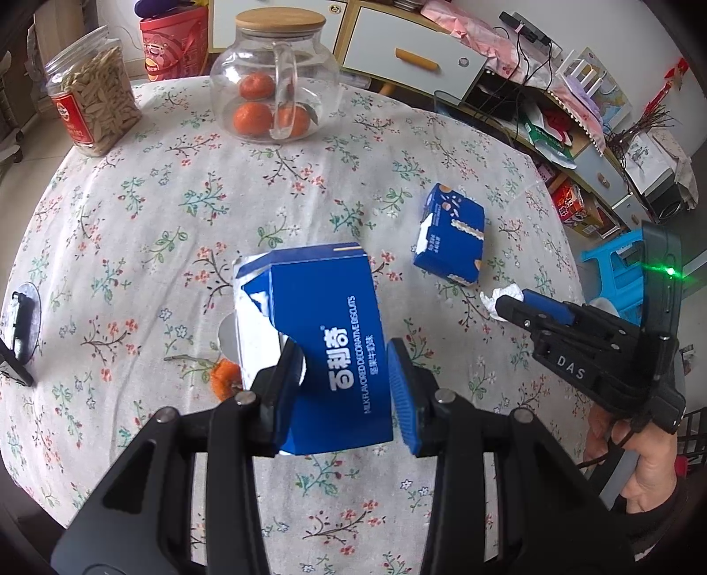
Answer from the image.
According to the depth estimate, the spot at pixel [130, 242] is 7 inches from the camera.
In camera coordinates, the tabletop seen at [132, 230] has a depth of 7 inches.
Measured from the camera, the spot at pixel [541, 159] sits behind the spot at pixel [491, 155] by 21 inches.
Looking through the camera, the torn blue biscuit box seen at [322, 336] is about 4 inches away.
